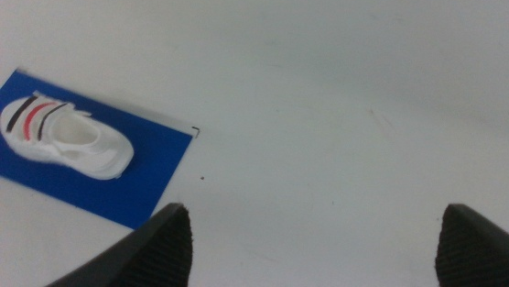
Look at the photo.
**Left/right offset of the shoe located at column 64, row 136 with respect to the end effector?
A. 209 millimetres to the right B. 209 millimetres to the left**
B

**How far away along the pointing direction is the shoe located at column 64, row 136 from the gripper fingertips?
A. 62 millimetres B. 239 millimetres C. 470 millimetres D. 121 millimetres**
B

